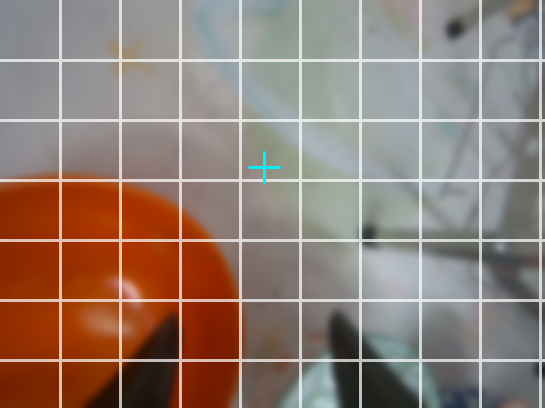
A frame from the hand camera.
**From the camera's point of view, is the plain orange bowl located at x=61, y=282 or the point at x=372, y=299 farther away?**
point at x=372, y=299

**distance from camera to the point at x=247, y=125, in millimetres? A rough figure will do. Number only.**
152

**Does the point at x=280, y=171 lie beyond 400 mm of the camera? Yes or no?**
no

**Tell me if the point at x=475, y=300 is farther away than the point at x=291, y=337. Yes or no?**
yes

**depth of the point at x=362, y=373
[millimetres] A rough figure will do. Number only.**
72

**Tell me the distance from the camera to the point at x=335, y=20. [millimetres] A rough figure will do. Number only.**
185

